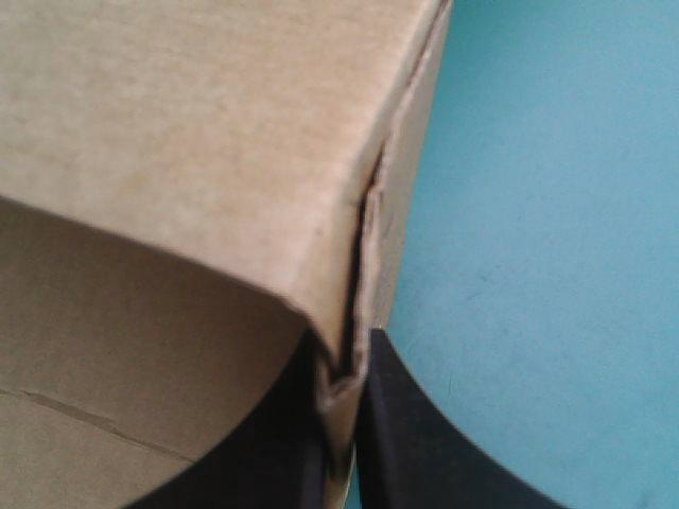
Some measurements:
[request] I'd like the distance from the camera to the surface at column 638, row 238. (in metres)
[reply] I'd say 0.27 metres.
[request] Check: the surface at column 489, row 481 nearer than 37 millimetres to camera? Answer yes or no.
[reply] No.
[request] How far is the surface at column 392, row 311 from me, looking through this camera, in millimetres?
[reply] It's roughly 263 millimetres from the lens.
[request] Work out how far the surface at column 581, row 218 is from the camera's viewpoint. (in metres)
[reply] Roughly 0.27 metres.
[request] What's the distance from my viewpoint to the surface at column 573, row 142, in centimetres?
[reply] Its depth is about 29 centimetres.
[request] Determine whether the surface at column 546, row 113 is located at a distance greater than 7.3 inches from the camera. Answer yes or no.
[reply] Yes.
